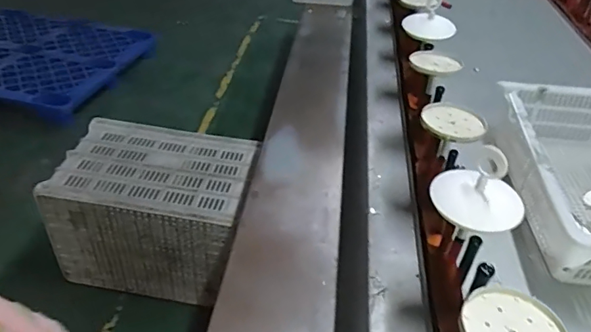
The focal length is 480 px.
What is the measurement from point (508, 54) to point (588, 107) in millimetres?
1066

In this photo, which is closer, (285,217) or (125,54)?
(285,217)

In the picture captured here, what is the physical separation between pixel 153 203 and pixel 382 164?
0.725m

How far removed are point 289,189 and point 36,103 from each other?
5.132 ft

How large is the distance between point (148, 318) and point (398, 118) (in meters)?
1.082

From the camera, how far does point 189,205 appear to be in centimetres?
142.6

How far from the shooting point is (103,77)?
252.0cm

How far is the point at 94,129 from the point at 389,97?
3.353ft

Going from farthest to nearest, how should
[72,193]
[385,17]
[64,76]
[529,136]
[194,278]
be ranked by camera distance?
[64,76]
[385,17]
[194,278]
[72,193]
[529,136]

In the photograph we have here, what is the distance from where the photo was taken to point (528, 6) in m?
1.999

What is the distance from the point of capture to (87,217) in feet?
4.768

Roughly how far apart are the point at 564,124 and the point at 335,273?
0.625m

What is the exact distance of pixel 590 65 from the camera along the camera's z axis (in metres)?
1.887

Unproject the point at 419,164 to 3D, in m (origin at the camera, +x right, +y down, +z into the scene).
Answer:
(0.264, -0.003, 1.015)

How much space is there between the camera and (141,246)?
1.531 m

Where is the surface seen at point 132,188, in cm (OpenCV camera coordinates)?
(-49.7, 6.9, 145.6)

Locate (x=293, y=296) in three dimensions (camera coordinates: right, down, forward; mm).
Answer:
(-3, 266, 968)

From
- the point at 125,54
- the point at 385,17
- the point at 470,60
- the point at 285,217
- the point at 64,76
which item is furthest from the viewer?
the point at 125,54

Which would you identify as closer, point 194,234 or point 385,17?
point 194,234

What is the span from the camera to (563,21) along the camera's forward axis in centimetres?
188.2

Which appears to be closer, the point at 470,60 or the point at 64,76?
the point at 470,60

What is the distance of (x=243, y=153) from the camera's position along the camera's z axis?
163.6 centimetres

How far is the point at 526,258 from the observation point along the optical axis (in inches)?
33.24
